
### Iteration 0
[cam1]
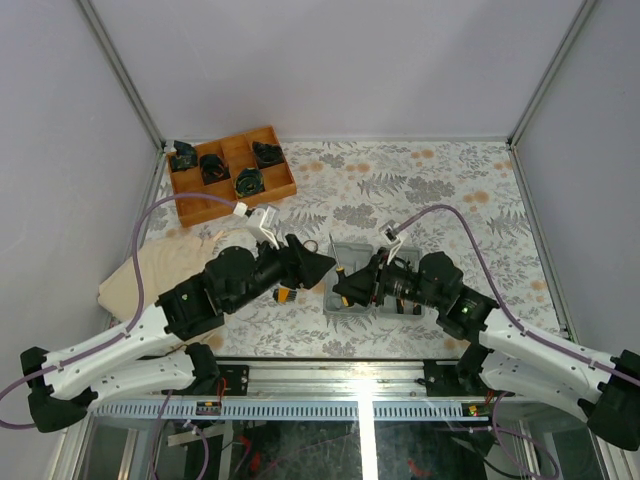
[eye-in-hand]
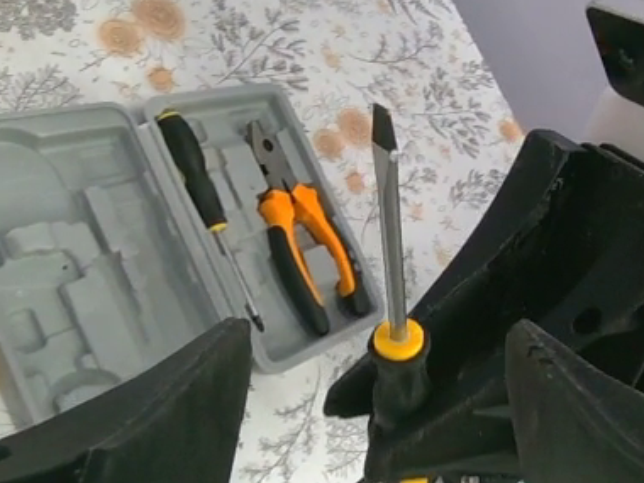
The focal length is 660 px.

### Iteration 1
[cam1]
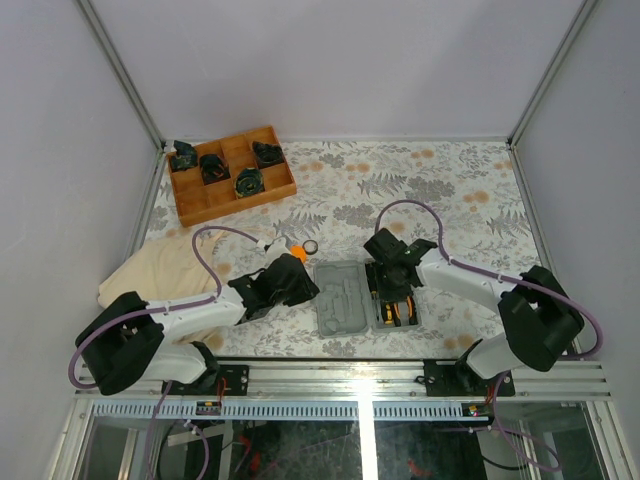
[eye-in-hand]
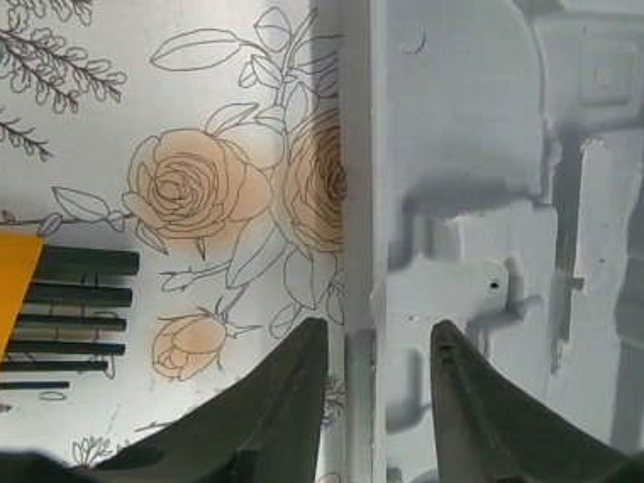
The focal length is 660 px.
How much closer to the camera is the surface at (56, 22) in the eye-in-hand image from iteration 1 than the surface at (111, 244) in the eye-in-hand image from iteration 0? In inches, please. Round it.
10 inches
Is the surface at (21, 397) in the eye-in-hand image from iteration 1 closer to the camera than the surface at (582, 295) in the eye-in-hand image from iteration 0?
Yes
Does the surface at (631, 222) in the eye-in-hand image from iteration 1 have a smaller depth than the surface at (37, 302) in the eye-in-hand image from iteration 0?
Yes
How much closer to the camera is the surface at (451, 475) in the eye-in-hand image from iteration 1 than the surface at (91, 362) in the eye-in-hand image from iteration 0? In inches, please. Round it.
11 inches
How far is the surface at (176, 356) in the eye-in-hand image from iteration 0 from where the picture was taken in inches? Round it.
5 inches
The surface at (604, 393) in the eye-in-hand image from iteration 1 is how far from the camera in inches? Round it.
9 inches
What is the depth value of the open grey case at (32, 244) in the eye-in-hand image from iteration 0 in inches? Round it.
15 inches
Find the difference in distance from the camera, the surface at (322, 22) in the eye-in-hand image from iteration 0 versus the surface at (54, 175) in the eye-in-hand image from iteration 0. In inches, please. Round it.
8 inches
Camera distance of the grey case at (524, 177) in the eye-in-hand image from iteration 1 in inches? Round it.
7 inches
